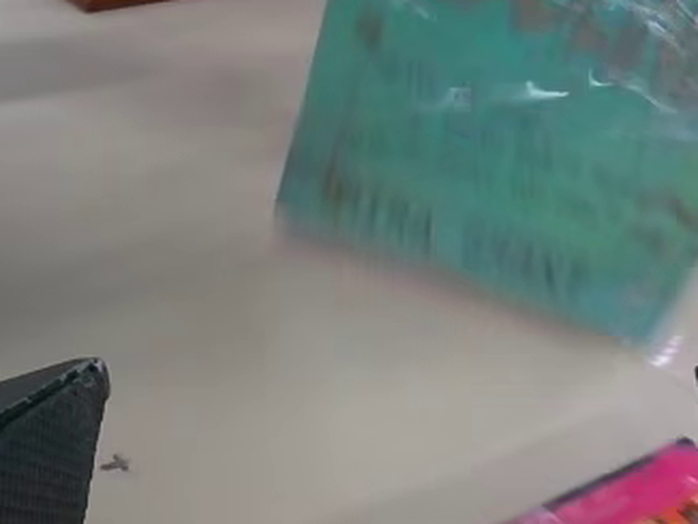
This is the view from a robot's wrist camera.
Where along the depth axis is the surface at (401, 148), counting from the camera?
approximately 30 cm
what depth is the surface at (317, 75) at
approximately 29 cm
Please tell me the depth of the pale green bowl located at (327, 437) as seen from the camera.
no pale green bowl visible
Give a pixel on the teal book, and its distance along the optical axis in centimetres.
(613, 69), 27 cm
